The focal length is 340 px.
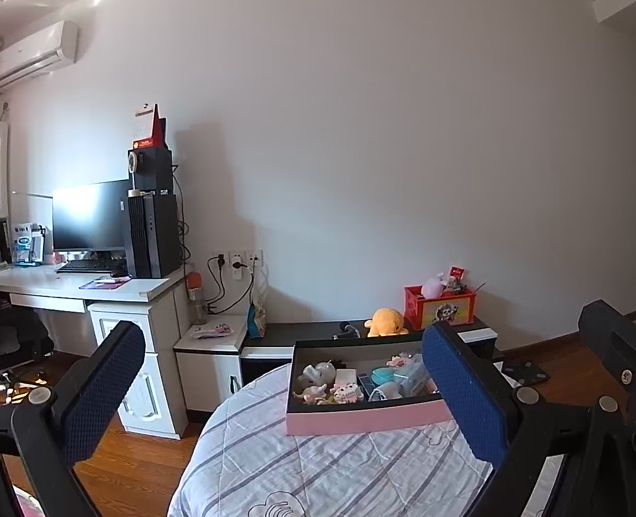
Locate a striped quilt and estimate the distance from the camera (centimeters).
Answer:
[320,490], 34.7 centimeters

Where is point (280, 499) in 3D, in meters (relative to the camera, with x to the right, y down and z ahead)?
(-0.035, 0.293, 0.327)

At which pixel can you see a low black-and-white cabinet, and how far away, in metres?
(478, 332), 1.450 metres

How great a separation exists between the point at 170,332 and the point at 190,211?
63.7 centimetres

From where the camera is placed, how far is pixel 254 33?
147.8 cm

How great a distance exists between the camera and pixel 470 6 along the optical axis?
147.3 centimetres

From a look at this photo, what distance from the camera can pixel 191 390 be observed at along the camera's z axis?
4.533 feet

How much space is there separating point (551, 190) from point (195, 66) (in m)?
2.21

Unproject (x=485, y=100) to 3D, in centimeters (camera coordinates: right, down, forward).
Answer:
(97.9, -85.7, 158.3)

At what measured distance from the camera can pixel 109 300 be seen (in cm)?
111.7

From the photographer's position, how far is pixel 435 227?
5.513 ft

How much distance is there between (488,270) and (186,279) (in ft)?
5.30

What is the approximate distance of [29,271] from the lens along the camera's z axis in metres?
1.42

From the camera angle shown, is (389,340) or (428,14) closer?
(389,340)

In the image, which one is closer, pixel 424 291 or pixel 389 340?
pixel 389 340

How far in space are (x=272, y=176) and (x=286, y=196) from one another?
0.396ft

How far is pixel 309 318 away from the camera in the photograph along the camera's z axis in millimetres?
1724

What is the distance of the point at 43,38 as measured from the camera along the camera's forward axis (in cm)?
121.3
